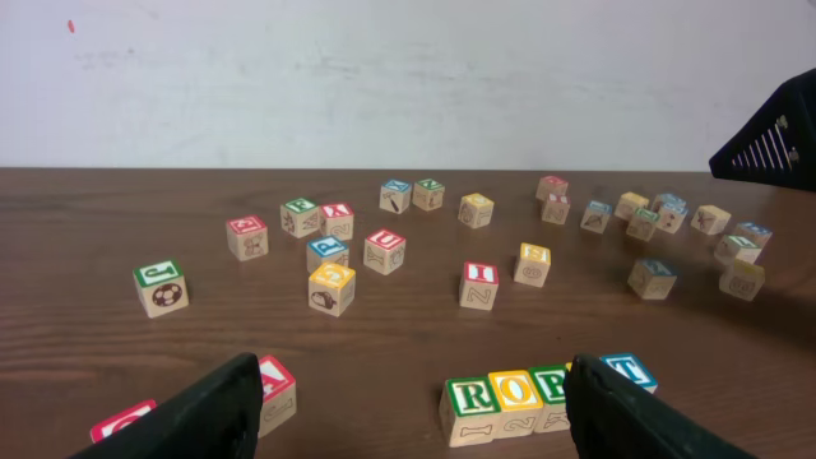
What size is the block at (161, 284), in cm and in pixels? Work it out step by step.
True size ≈ 4.0 cm
Edges: (155, 264), (169, 312)
Apparent size = √((169 - 155)² + (312 - 264)²) = 50 px
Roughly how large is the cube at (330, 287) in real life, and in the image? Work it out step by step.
True size ≈ 4.1 cm
Edges: (323, 312), (338, 266)
Apparent size = √((338 - 323)² + (312 - 266)²) = 48 px
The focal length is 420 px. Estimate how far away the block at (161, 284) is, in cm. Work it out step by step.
Distance from the camera = focal length · true size / apparent size = 420 · 4.0 / 50 = 33.6 cm
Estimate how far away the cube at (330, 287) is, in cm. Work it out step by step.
Distance from the camera = focal length · true size / apparent size = 420 · 4.1 / 48 = 35.9 cm
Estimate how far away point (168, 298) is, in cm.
32.6
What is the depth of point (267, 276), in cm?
38.7
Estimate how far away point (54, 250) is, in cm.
38.2
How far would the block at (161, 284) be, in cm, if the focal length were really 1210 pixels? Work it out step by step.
Distance from the camera = focal length · true size / apparent size = 1210 · 4.0 / 50 = 96.8 cm
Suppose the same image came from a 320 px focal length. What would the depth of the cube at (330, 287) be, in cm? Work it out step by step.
Distance from the camera = focal length · true size / apparent size = 320 · 4.1 / 48 = 27.3 cm
